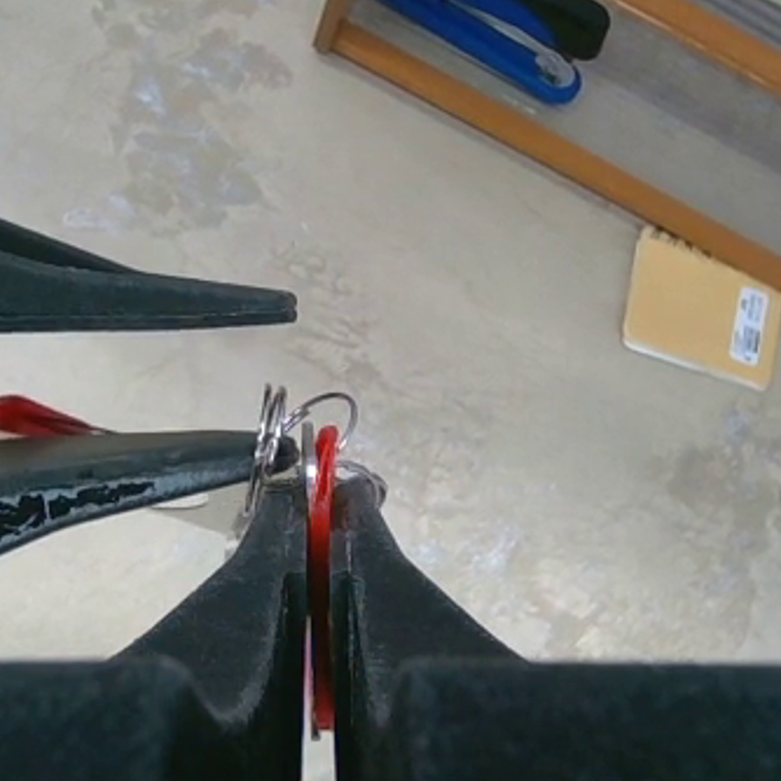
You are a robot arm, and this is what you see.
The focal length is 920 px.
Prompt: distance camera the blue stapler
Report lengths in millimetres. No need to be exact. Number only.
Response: 563

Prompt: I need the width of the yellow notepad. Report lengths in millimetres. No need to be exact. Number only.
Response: 102

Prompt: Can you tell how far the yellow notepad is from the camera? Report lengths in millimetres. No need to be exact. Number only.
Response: 585

